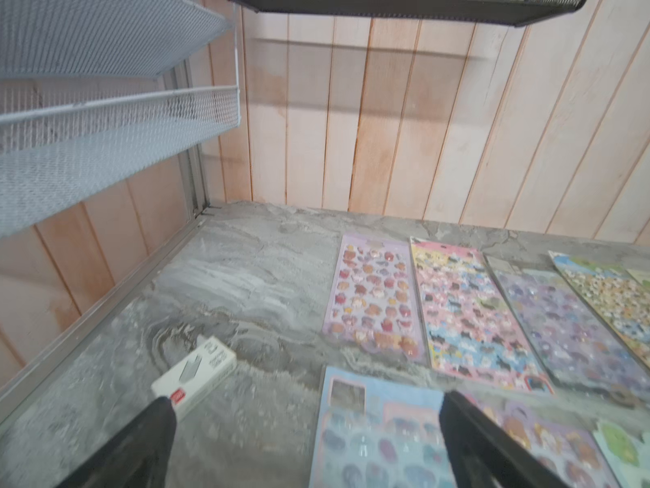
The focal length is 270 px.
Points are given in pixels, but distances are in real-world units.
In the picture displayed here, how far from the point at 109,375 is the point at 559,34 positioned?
613mm

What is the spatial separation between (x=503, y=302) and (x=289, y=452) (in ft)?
0.88

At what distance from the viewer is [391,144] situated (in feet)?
1.49

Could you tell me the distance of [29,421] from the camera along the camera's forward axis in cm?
17.7

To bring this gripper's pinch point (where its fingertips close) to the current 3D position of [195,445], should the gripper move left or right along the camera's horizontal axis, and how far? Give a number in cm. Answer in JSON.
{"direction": "left", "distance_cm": 8.1}

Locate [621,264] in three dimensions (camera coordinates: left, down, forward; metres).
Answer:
(-0.399, 0.027, 0.394)

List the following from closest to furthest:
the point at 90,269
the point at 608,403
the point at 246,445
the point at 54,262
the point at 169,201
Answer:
the point at 246,445
the point at 608,403
the point at 54,262
the point at 90,269
the point at 169,201

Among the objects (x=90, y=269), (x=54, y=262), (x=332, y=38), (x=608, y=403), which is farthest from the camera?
(x=332, y=38)

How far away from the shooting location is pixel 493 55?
39.2 cm

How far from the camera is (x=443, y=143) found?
0.45 meters

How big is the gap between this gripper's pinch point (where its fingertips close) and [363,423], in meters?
0.13

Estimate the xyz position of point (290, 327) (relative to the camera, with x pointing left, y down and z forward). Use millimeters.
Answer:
(34, 77, 263)

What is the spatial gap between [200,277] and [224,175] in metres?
0.24

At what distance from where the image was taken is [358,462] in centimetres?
17.6

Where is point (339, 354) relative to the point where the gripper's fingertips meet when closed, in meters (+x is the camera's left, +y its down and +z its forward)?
(-0.017, 0.040, 0.149)

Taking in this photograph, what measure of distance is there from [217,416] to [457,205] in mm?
463

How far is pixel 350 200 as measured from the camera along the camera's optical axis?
49.8 cm

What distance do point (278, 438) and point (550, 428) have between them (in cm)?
19.8

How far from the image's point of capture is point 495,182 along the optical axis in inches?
18.49

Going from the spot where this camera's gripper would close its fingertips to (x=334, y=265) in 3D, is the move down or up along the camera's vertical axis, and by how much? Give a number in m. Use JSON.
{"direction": "up", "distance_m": 0.026}

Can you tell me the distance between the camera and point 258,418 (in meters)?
0.19

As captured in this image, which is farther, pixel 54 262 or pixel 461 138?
pixel 461 138

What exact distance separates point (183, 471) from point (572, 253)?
0.52m

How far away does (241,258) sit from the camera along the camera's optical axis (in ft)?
1.15

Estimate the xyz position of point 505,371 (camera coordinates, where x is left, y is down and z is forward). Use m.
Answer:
(-0.154, 0.103, 0.242)

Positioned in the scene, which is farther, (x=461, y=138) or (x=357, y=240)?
(x=461, y=138)

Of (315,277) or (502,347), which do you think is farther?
(315,277)
